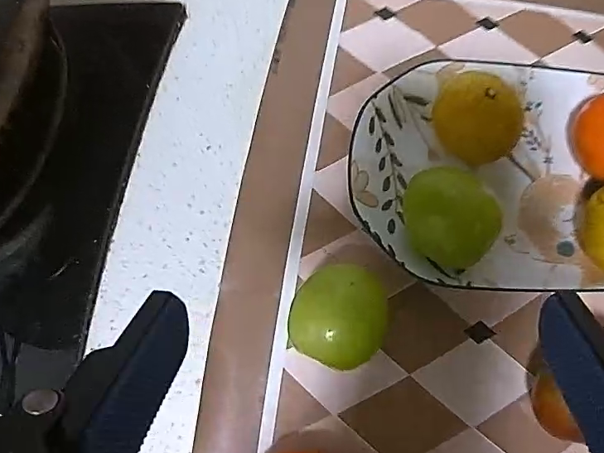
Would a leftward swipe starting at the dark cooktop at (109, 107), as seen by the camera, head toward the loose green apple at (339, 315)?
A. yes
B. no

B. no

From the camera's viewpoint, would 'go right of the loose green apple at (339, 315)' be a good hint for finding the dark cooktop at (109, 107)?
A. no
B. yes

A. no

